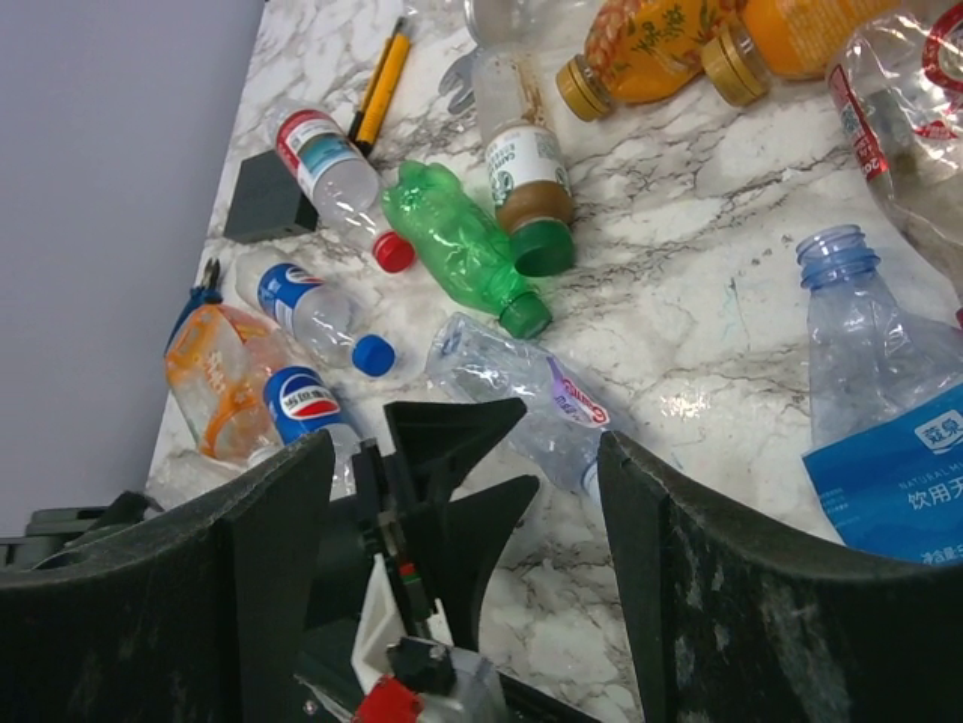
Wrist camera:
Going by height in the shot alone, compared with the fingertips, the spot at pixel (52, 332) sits higher.
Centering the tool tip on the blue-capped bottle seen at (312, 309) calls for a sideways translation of 13.8 centimetres to the left.
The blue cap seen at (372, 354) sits 31.6 centimetres from the gripper's fingertips.
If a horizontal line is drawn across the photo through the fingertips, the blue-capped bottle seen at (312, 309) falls above it.
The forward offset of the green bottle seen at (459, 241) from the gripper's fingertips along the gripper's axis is 24.0 centimetres.
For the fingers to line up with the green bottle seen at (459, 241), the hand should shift 1.1 centimetres to the left.
